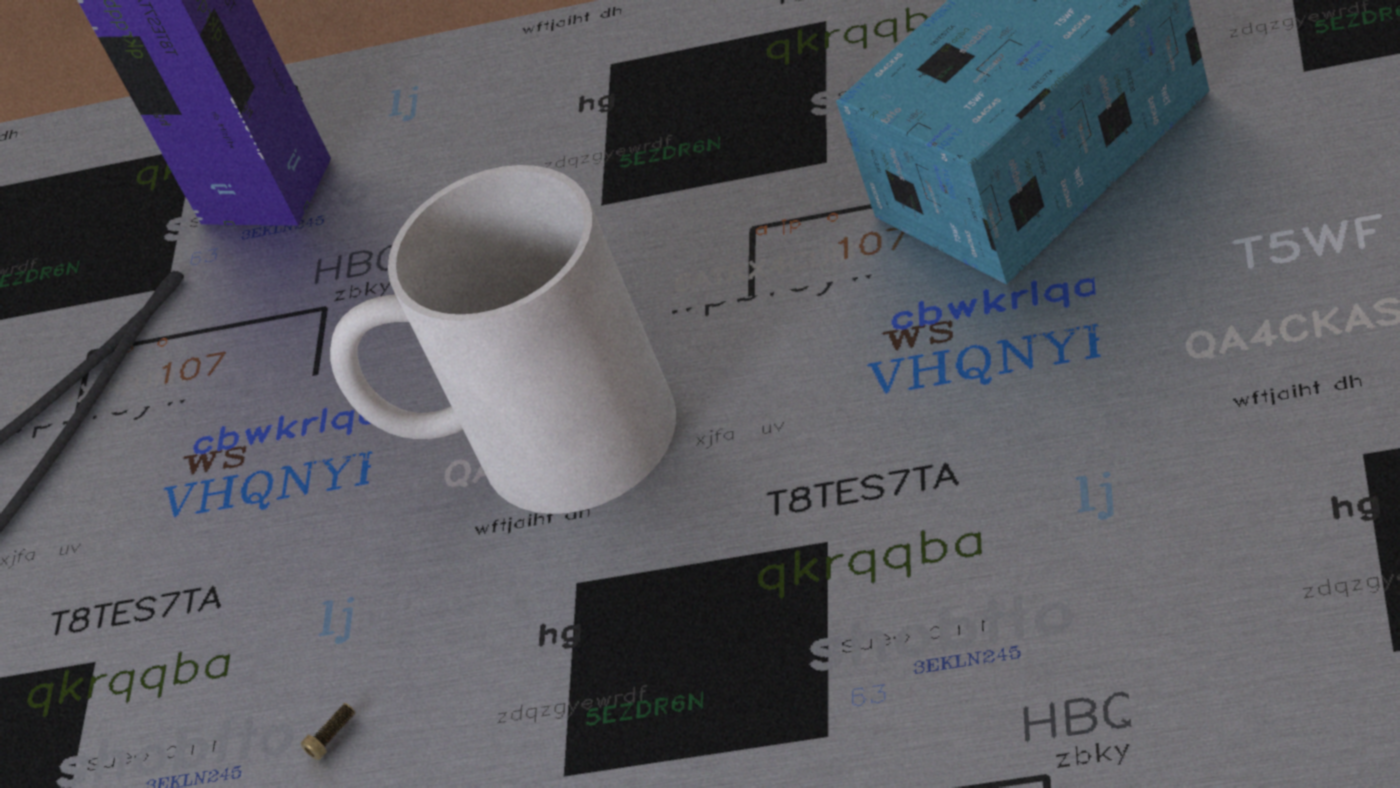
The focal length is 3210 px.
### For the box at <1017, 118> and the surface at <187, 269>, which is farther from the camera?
surface at <187, 269>

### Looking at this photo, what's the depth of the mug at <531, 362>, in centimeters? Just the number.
113.3

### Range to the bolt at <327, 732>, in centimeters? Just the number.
114.2

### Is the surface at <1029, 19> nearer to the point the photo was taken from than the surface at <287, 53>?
yes

